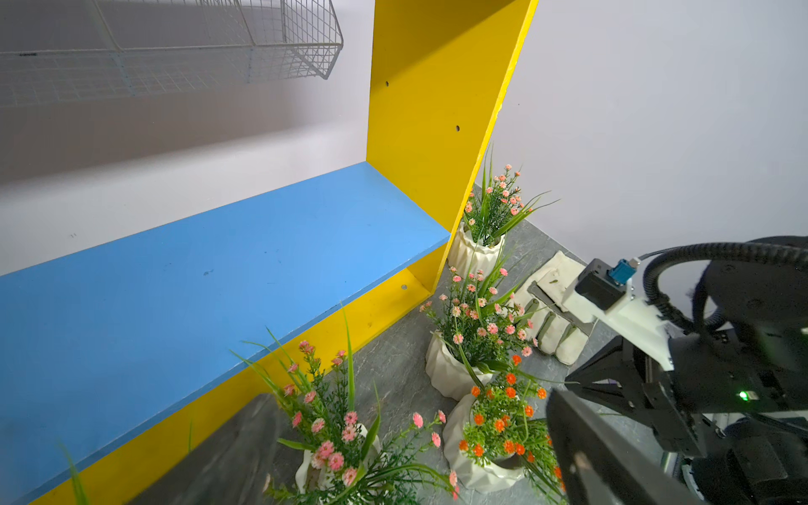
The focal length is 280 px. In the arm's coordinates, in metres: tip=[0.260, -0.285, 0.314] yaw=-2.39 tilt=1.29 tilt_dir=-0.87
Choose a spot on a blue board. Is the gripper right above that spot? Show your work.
Blue board: at (124, 320)
Where the gripper would land: (370, 497)
Gap right in the image ≈ -0.229 m
Gap up in the image ≈ 0.109 m
Image right, in the arm's axes = (cos(yaw), sin(yaw)) = (cos(-2.39), sin(-2.39)) = (-0.731, -0.683)
Image up, in the arm's axes = (-sin(yaw), cos(yaw)) = (0.683, -0.731)
Move = gap right × image right + gap up × image up = -0.229 × (-0.731, -0.683) + 0.109 × (0.683, -0.731) = (0.242, 0.077) m
Target = tip + move = (0.260, -0.285) + (0.242, 0.077) = (0.502, -0.208) m
Length of the move = √(0.242² + 0.077²) = 0.254 m
Lined up (within 0.02 m)? 0.254 ≥ 0.02, so no
